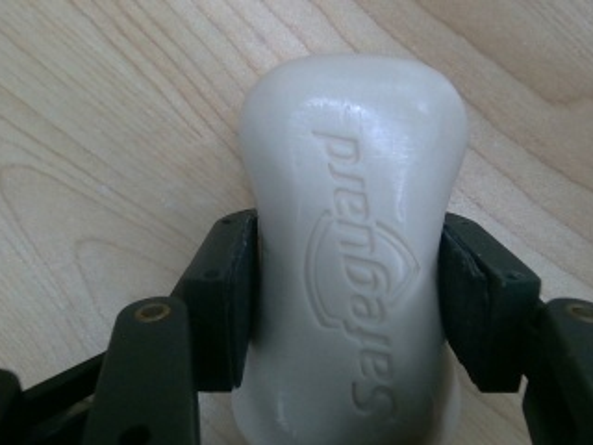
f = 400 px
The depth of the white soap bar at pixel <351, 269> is 0.068 meters.
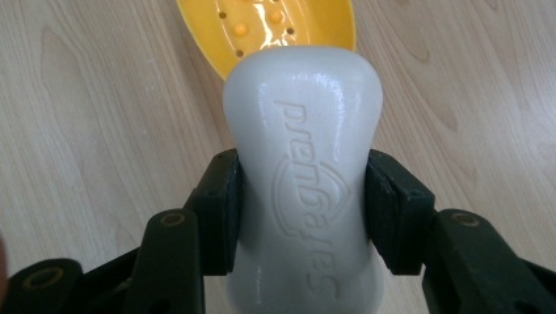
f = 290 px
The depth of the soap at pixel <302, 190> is 0.068 meters.
